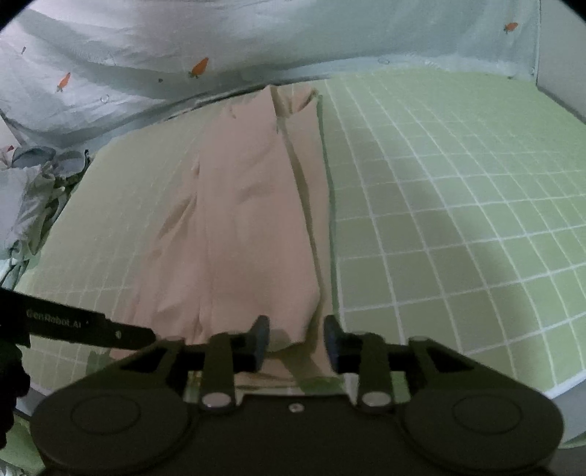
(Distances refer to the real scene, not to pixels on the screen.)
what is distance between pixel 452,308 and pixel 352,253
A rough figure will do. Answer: Approximately 4 in
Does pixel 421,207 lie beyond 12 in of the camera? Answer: No
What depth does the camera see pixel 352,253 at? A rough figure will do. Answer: Approximately 9 in
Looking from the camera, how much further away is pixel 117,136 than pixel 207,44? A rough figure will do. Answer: Approximately 7 in
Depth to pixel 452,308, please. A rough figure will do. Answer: Approximately 7 in
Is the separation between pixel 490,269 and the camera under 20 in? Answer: Yes
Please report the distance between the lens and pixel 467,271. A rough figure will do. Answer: Approximately 7 in
